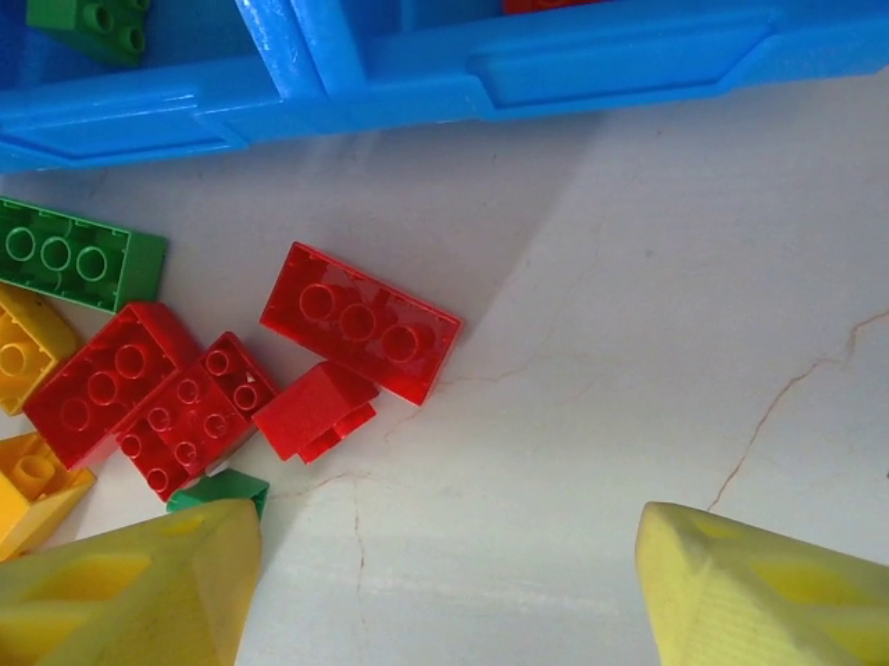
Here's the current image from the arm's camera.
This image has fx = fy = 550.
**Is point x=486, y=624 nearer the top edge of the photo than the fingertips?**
No.

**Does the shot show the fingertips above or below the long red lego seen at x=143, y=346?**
In the shot, the fingertips are below the long red lego seen at x=143, y=346.

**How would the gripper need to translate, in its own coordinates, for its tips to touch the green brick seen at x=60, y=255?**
The move is 0.149 m to the left, 0.005 m up and 0.129 m forward.

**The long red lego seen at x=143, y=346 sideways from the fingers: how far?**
0.112 m to the left, approximately.

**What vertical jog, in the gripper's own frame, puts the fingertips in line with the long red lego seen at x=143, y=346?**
In the gripper's own frame, the vertical correction needed to align with the long red lego seen at x=143, y=346 is 0.022 m down.

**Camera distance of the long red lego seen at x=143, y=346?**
About 0.200 m.

